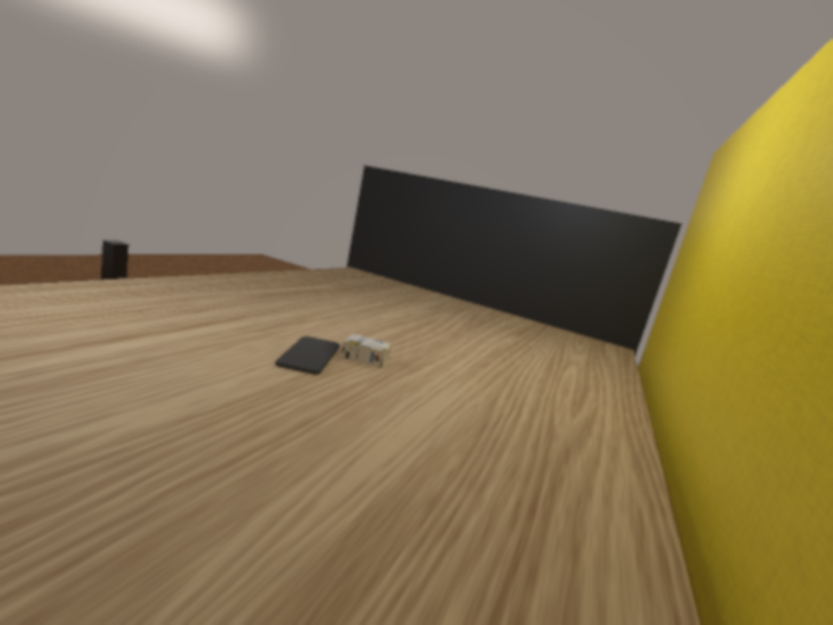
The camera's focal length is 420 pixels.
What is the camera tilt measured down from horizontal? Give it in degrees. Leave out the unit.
13
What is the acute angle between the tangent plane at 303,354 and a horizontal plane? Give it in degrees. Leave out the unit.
0
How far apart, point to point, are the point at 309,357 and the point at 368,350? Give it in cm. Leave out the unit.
10
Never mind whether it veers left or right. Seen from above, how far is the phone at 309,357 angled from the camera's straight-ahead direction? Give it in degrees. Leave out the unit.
0
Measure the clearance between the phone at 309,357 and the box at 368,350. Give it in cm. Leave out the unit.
1
